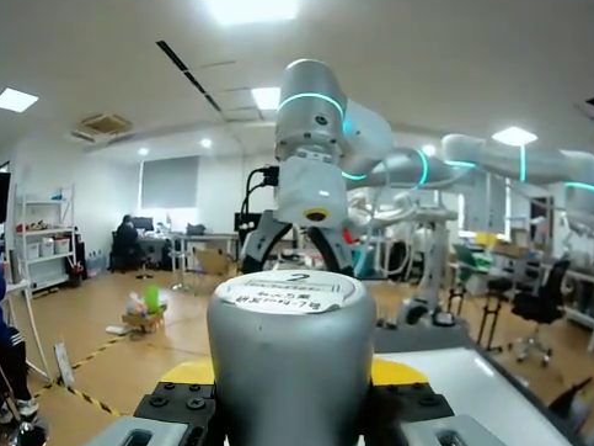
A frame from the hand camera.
* **the spot at pixel (219, 102) z distance from camera:** 3.09 metres
* **closer to camera (the spot at pixel (407, 320) vs the spot at pixel (116, 208)):** the spot at pixel (407, 320)
* **the spot at pixel (100, 178) distance to camera:** 4.05 metres
* **the spot at pixel (79, 233) to the spot at pixel (84, 295) depth separation:** 0.72 metres
* **range to the spot at pixel (283, 26):** 1.66 metres
